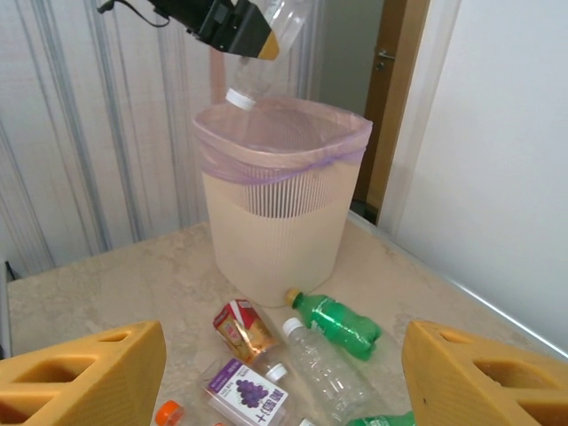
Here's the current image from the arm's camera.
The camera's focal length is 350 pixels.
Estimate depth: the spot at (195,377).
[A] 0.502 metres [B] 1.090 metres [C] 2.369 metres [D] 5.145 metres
A
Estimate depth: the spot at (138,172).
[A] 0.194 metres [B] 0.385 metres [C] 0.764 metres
C
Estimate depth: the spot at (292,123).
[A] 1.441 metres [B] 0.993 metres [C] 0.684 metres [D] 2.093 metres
C
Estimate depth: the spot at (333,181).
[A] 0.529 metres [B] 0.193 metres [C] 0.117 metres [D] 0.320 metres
A
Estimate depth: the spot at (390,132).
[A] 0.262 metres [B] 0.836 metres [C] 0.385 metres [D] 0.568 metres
B
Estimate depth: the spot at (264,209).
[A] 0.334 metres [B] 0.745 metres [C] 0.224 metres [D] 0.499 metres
D
